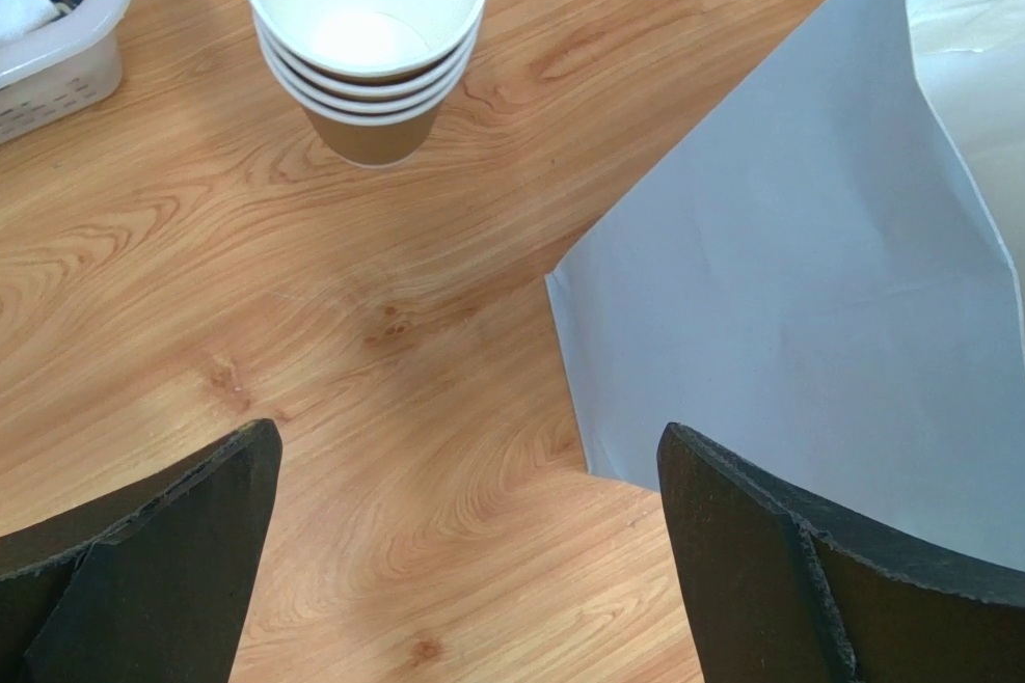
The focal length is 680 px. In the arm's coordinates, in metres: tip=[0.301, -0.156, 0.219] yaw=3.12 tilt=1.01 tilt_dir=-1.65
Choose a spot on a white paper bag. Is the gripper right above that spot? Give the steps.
White paper bag: at (787, 296)
Where the gripper would land: (432, 442)
Offset right in the image ~ 0.074 m
Offset up in the image ~ 0.035 m
Image right, in the arm's axes = (cos(yaw), sin(yaw)) = (cos(3.12), sin(3.12)) = (-1.000, 0.022)
Image up, in the arm's axes = (-sin(yaw), cos(yaw)) = (-0.022, -1.000)
Move = offset right * image right + offset up * image up = 0.074 * (-1.000, 0.022) + 0.035 * (-0.022, -1.000) = (-0.075, -0.033) m
Target = tip + move = (0.301, -0.156) + (-0.075, -0.033) = (0.226, -0.189) m
Length of the move = sqrt((-0.075)**2 + (-0.033)**2) = 0.082 m
Lined up (within 0.02 m)? 0.082 >= 0.02, so no
